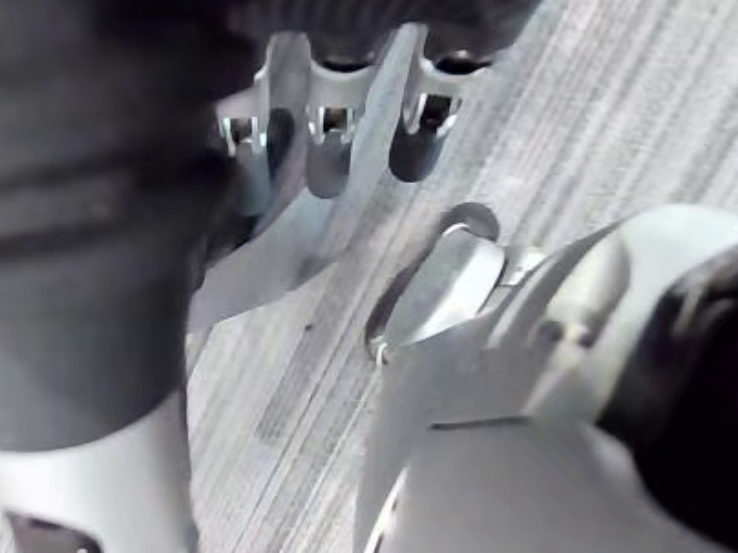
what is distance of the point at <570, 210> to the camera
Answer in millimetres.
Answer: 587 millimetres
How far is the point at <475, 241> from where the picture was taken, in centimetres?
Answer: 56 centimetres
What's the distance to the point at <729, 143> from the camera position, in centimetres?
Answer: 58 centimetres
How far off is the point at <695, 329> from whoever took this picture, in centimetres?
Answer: 11 centimetres
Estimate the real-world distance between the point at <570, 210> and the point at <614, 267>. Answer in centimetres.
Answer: 48 centimetres
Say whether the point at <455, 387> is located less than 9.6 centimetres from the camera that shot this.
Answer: No
